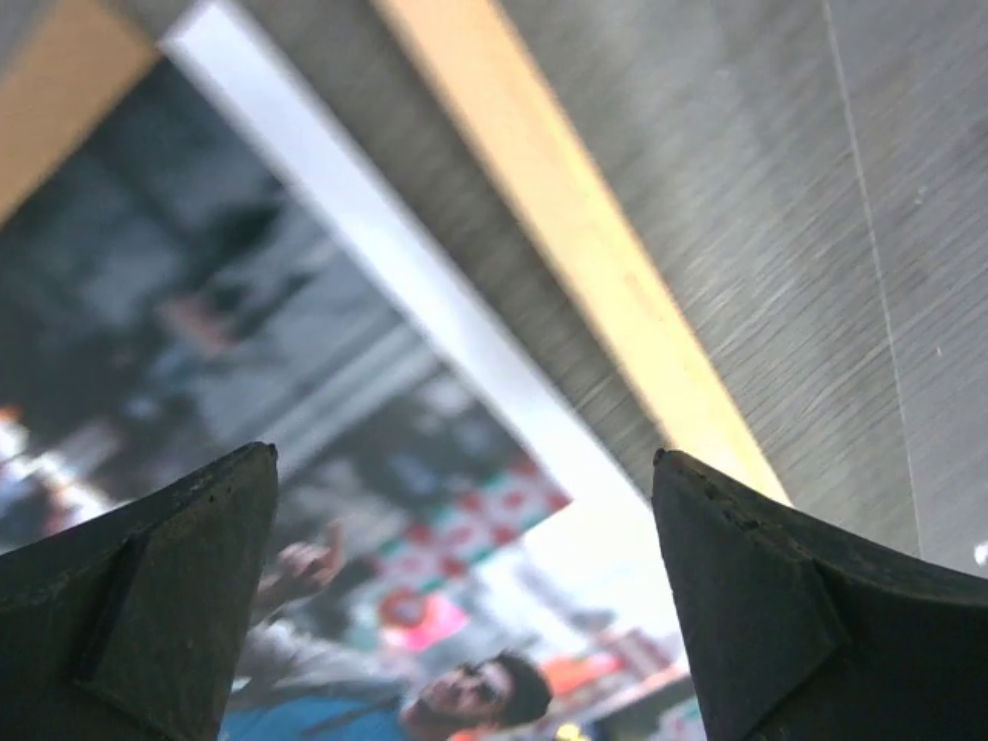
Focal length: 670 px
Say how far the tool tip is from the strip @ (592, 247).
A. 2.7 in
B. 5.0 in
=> A.
